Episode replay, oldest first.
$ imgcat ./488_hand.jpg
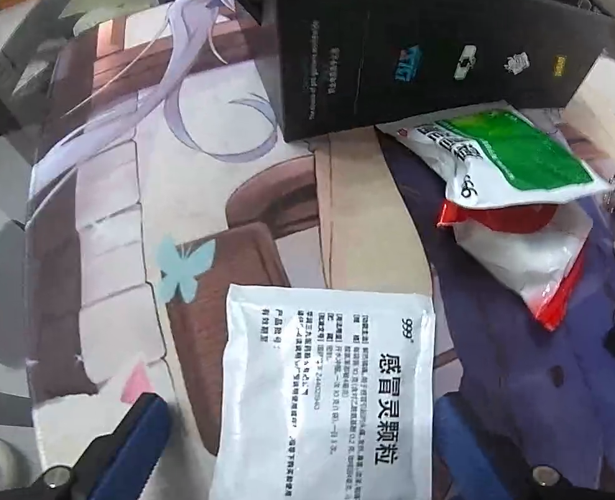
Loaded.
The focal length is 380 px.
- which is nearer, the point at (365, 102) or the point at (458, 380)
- the point at (458, 380)
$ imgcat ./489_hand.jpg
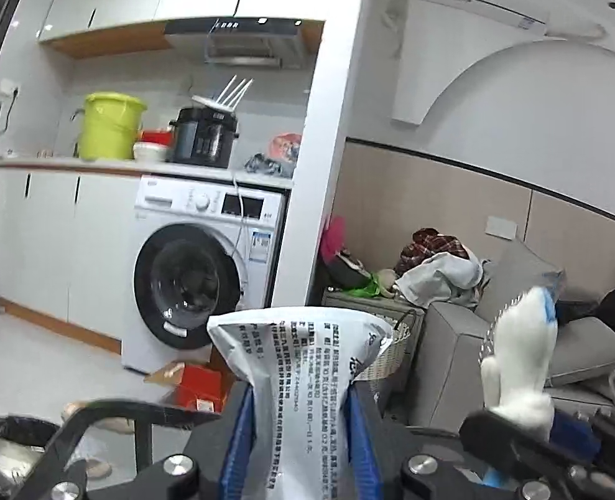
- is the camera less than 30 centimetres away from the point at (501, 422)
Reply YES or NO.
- YES
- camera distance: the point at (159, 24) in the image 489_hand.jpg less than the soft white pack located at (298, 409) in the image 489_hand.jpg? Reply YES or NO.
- NO
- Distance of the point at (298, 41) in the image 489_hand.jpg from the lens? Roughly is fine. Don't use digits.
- one hundred sixty-five centimetres
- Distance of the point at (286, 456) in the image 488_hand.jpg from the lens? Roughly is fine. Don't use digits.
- ten centimetres
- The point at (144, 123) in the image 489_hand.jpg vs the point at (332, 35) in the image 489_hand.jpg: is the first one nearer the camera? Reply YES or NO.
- NO
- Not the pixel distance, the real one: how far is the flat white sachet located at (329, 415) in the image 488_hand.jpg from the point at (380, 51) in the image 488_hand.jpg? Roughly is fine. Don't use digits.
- thirteen centimetres
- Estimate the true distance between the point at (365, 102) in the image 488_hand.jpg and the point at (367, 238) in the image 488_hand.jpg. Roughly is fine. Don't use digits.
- six centimetres
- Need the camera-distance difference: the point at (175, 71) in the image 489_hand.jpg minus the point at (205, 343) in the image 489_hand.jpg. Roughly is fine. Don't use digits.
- sixty-six centimetres
